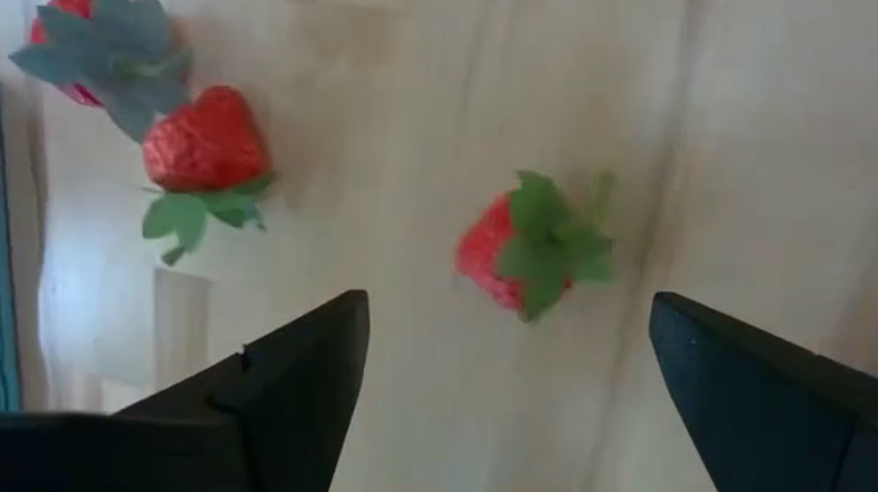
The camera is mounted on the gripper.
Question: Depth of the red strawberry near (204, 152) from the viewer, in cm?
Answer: 14.7 cm

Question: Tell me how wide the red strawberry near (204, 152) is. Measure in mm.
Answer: 34 mm

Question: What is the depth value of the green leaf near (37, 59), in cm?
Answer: 14.1 cm

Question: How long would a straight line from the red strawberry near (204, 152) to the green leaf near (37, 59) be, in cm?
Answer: 5.3 cm

